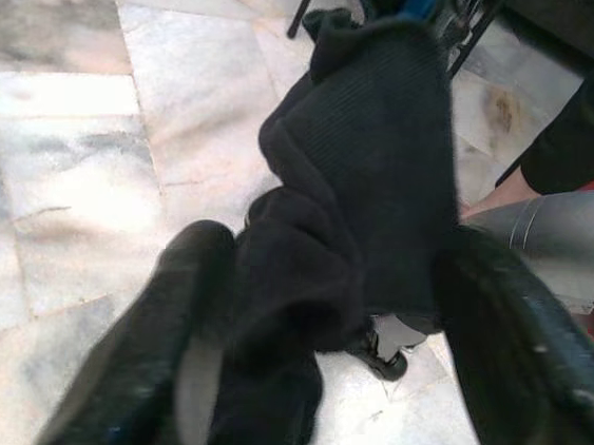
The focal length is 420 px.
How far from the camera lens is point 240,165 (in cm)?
92.8

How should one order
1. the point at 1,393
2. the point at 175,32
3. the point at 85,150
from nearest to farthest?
the point at 1,393, the point at 85,150, the point at 175,32

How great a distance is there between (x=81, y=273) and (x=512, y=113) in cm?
113.9

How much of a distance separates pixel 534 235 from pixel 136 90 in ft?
2.876

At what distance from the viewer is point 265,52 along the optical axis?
1069 mm

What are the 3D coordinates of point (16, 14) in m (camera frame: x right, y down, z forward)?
(-0.631, -0.468, 0.973)

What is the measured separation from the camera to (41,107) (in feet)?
2.925

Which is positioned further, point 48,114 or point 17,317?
point 48,114

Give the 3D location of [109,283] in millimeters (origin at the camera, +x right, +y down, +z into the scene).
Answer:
(-340, 111, 770)

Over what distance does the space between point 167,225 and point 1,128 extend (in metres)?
0.388

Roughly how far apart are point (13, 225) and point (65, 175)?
13.1 centimetres

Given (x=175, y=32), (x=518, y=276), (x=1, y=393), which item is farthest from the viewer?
(x=175, y=32)

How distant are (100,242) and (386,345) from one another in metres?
0.551

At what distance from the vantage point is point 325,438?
714 mm

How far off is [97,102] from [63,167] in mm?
167

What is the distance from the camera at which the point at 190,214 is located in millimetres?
858

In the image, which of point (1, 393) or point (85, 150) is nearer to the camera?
point (1, 393)

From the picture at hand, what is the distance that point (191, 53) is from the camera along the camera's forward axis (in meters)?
1.023

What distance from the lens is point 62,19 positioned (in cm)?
99.0

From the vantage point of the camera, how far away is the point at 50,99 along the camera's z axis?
0.902 meters

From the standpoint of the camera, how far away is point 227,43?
1.056 metres

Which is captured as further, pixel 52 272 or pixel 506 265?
pixel 52 272

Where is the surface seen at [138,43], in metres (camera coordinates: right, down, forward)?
(-0.368, -0.416, 1.004)
